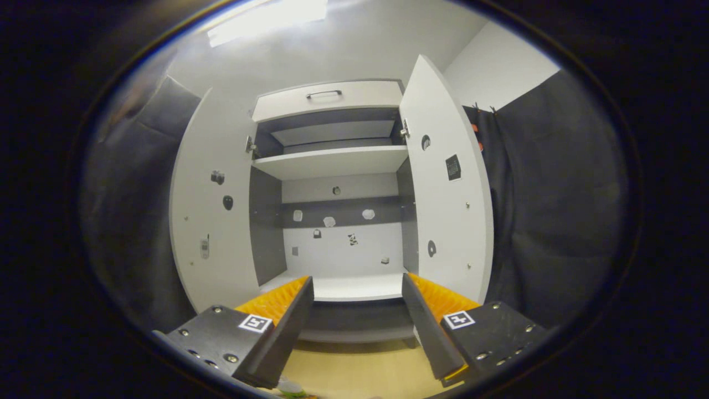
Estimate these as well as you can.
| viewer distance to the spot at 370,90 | 47.4 centimetres. |
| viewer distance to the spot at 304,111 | 46.4 centimetres. |
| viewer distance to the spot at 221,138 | 30.0 centimetres. |
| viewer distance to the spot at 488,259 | 16.9 centimetres. |
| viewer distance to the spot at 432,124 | 28.3 centimetres. |
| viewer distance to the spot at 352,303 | 62.2 centimetres. |
